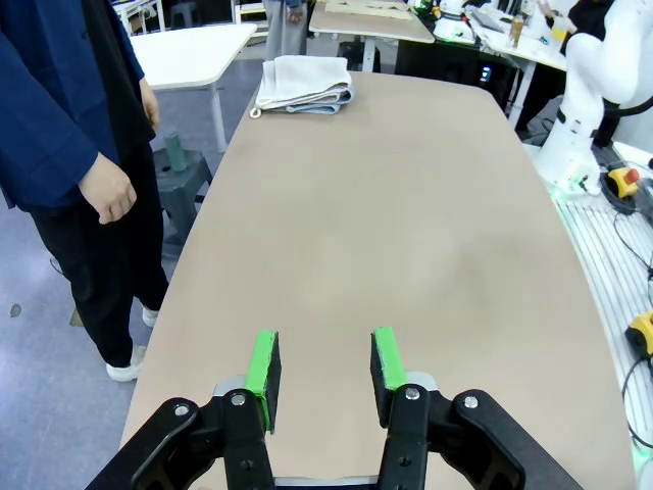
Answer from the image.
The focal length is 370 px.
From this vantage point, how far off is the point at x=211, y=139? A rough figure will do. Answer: 88 inches.
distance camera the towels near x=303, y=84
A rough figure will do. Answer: 29 inches.
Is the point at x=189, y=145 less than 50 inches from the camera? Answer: Nope.
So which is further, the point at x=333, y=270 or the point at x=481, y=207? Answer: The point at x=481, y=207.
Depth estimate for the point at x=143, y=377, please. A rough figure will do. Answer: 14 inches.
